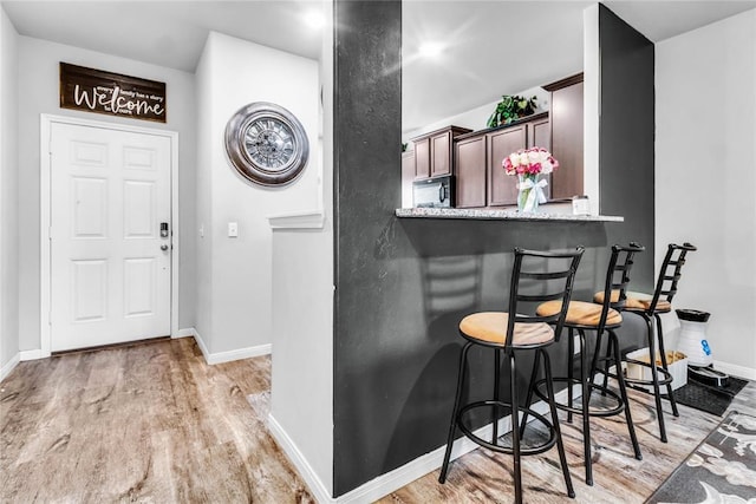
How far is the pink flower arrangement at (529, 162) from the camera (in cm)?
233.6
